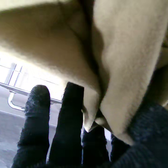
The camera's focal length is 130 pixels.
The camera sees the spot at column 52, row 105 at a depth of 306 millimetres.
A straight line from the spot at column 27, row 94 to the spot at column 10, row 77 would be 50 millimetres long.
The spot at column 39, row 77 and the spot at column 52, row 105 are 72 millimetres apart.
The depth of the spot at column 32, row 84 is 298 millimetres.
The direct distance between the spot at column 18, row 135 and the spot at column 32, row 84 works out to 120 millimetres.
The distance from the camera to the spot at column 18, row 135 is 296 millimetres.
